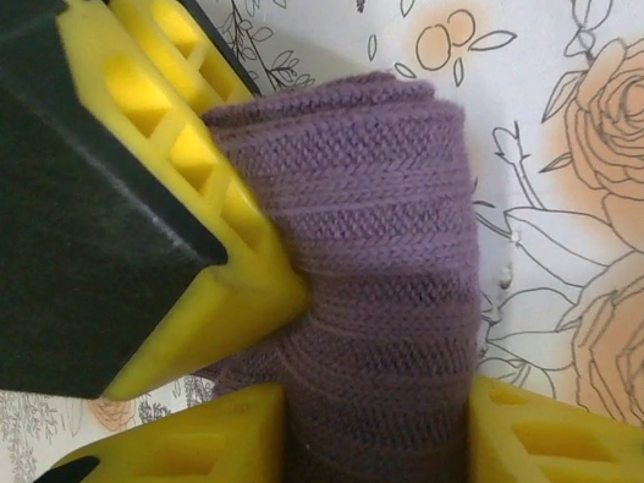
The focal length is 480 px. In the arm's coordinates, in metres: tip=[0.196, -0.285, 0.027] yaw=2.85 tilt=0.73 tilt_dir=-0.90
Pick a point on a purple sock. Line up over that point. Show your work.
Purple sock: at (353, 162)
Spot straight below the gripper: (371, 401)
Offset right in the image ≈ 0.011 m (measured in the arm's xy plane; from this camera angle, the point appears left of the landing spot)
Offset up in the image ≈ 0.045 m
Image right, in the arm's axes = (cos(yaw), sin(yaw)) = (cos(2.85), sin(2.85)) = (-0.958, 0.287)
Image up, in the arm's axes = (-sin(yaw), cos(yaw)) = (-0.287, -0.958)
Move = offset right × image right + offset up × image up = 0.011 × (-0.958, 0.287) + 0.045 × (-0.287, -0.958) = (-0.023, -0.040) m
Goal = tip + move = (0.196, -0.285) + (-0.023, -0.040) = (0.173, -0.325) m
Length of the move = √((-0.023)² + (-0.040)²) = 0.046 m
Lined up before the move (within 0.02 m)? 0.046 ≥ 0.02, so no
